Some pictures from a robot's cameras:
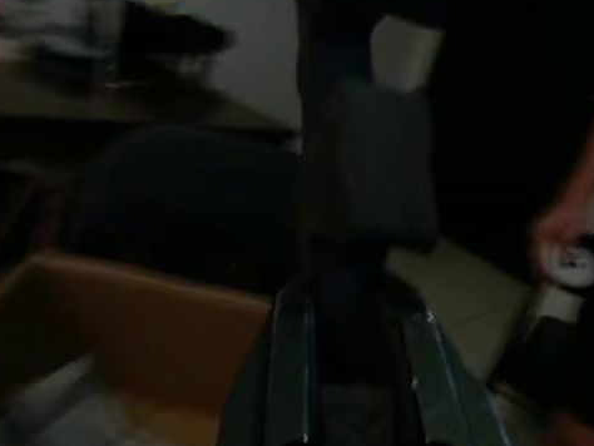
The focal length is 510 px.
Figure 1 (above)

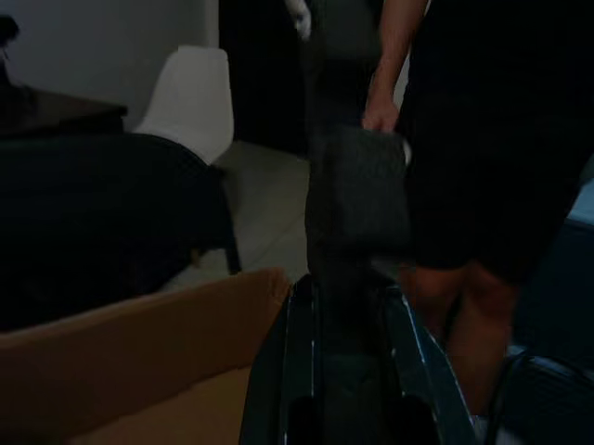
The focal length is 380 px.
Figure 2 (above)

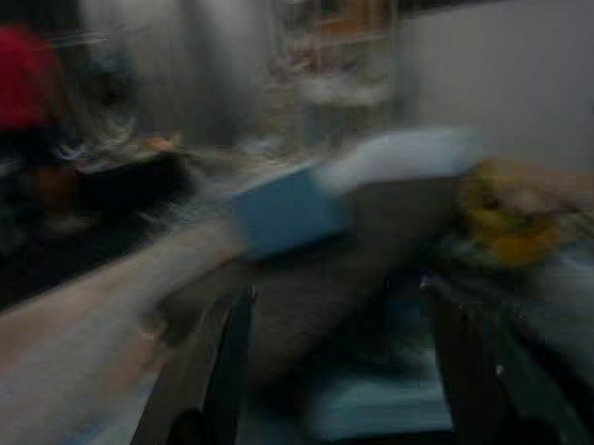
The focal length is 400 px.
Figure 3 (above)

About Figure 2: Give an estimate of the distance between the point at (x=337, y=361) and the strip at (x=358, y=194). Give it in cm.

3.8 cm

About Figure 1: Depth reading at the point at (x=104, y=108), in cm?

86.7 cm

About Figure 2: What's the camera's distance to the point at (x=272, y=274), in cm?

49.9 cm

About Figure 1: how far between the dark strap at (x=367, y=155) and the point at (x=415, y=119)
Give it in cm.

1.4 cm

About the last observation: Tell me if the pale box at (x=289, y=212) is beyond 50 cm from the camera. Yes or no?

No

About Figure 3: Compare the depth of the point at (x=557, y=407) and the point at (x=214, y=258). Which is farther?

The point at (x=214, y=258)

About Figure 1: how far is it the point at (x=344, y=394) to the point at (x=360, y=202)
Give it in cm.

3.1 cm

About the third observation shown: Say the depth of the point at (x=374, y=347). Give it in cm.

24.6 cm

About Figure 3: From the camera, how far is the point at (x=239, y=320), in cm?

9.1 cm

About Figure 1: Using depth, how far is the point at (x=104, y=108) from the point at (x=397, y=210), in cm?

87.3 cm

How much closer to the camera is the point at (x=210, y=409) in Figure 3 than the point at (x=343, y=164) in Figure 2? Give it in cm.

2.4 cm

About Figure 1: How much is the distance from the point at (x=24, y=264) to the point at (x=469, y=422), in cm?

53.5 cm

